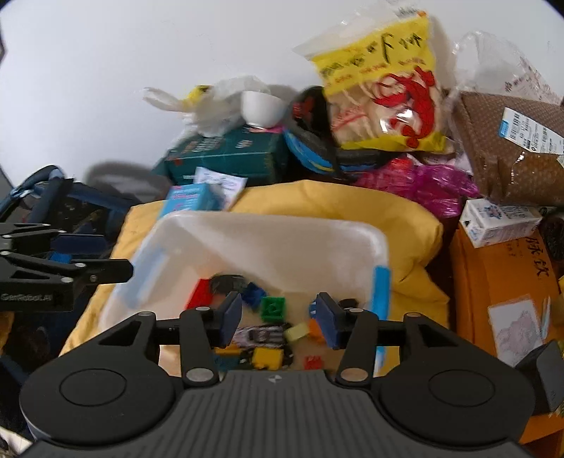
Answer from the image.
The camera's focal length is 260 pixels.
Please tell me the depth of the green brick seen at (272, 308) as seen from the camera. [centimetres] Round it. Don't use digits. Thirty-four centimetres
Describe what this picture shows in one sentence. A black gripper reaches toward a white bin holding colourful small blocks, on a cluttered surface with a yellow cloth, plastic bags and boxes around it.
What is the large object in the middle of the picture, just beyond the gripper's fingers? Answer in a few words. A white plastic bin
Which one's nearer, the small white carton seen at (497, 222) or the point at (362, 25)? The small white carton seen at (497, 222)
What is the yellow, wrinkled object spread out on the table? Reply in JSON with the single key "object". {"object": "cloth"}
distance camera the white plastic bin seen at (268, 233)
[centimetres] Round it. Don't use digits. Thirty centimetres
